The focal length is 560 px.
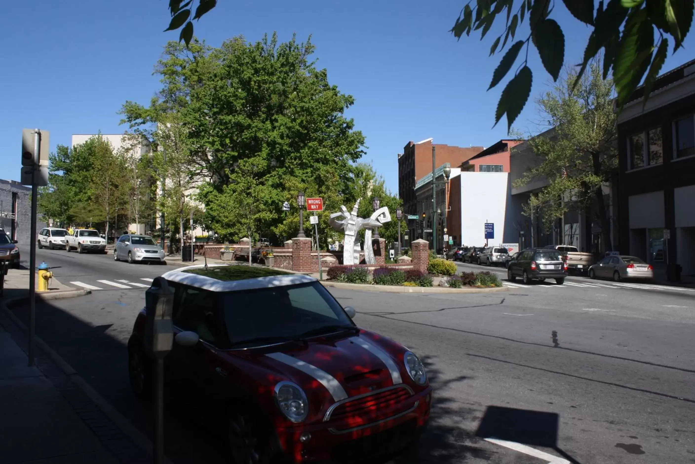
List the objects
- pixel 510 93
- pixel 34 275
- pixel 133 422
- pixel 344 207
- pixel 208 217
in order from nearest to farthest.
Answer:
1. pixel 510 93
2. pixel 133 422
3. pixel 34 275
4. pixel 344 207
5. pixel 208 217

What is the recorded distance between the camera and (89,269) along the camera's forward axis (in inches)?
1067

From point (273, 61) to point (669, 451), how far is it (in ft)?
119

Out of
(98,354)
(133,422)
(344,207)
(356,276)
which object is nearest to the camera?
(133,422)

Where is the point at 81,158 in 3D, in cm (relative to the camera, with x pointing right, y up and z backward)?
(-3274, 902, -6850)

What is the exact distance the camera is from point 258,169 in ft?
119

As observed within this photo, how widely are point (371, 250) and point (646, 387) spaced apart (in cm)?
2451

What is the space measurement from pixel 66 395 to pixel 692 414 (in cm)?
695

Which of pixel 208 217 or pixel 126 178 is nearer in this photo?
pixel 208 217

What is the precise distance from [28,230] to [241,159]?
49.6 m

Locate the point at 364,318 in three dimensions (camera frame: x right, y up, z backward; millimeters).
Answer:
(396, -1977, -12672)

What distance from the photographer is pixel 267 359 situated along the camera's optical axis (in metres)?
4.50

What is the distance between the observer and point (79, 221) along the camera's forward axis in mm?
62438

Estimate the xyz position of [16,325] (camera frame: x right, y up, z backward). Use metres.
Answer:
(-6.50, -1.84, -10.95)

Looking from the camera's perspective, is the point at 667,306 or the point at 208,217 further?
the point at 208,217

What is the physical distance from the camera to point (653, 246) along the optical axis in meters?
34.8

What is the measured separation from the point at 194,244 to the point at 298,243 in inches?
788

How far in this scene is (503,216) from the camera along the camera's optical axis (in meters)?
63.9

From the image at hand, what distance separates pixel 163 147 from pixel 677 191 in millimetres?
32401

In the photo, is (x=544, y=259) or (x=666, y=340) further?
(x=544, y=259)

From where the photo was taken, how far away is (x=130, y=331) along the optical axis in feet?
36.5

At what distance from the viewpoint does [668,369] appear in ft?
27.1

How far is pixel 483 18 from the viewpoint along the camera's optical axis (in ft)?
8.63
